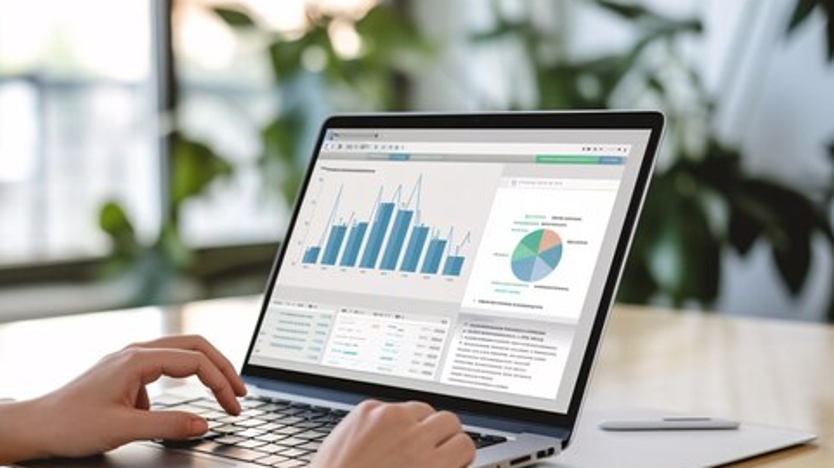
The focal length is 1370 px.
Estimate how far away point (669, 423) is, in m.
1.161
